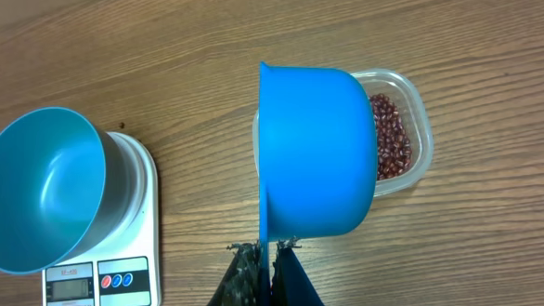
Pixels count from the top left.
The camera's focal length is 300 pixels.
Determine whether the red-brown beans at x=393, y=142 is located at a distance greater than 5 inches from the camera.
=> yep
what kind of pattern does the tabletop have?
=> it has a brown wood grain pattern with streaky lines.
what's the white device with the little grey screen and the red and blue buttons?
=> a kitchen scale
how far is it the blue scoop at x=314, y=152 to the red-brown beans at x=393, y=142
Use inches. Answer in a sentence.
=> In the real scene, the blue scoop at x=314, y=152 and the red-brown beans at x=393, y=142 are separated by 9.0 inches, point to point.
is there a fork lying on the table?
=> no, there's no fork on the table.
